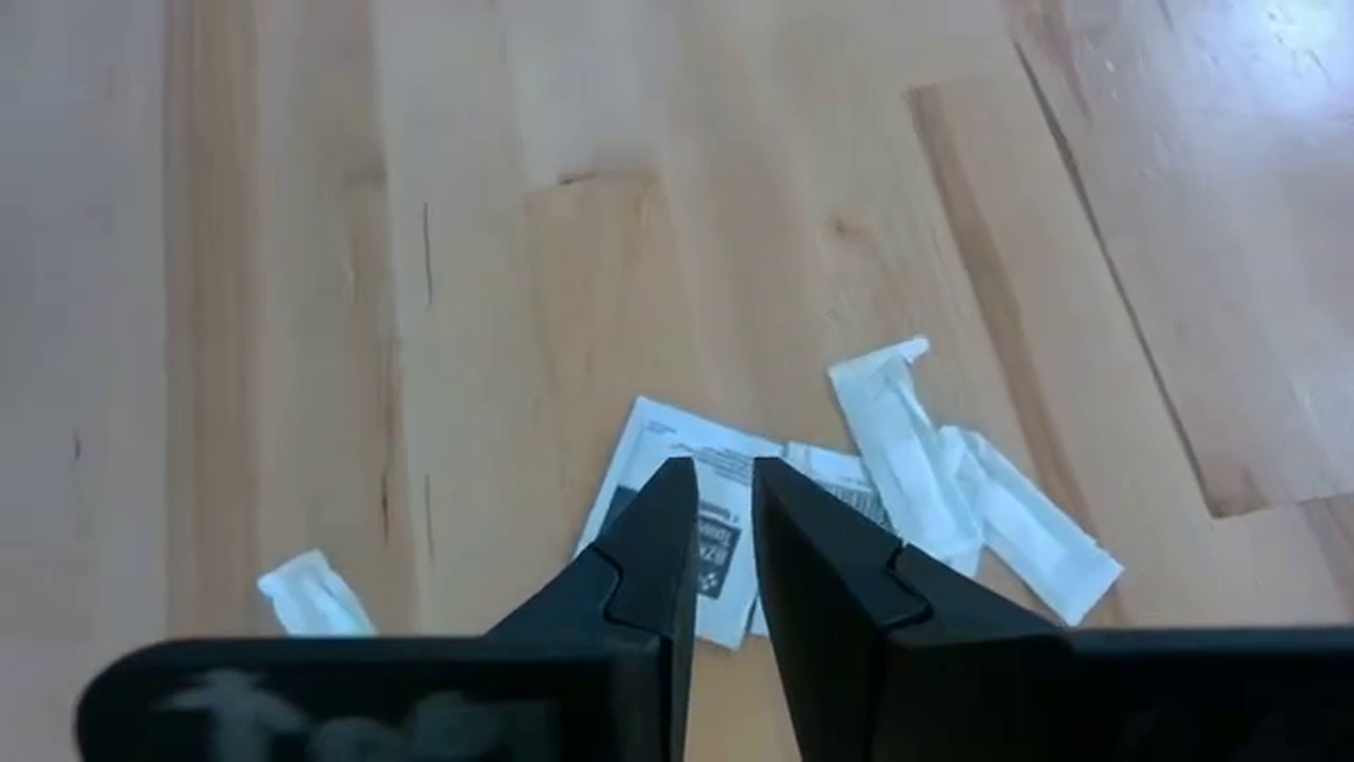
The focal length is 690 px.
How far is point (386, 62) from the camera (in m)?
0.24
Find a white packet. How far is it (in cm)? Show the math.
Position in the image: (318, 606)
Endpoints: (285, 626), (347, 587)
Apparent span = √((347 - 285)² + (626 - 587)²) = 73 px
True span ≈ 1.9 cm
Depth = focal length × true span / apparent span = 690 × 1.9 / 73 = 18.0 cm
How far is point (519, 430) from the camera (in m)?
0.20
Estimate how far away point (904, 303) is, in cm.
21.0
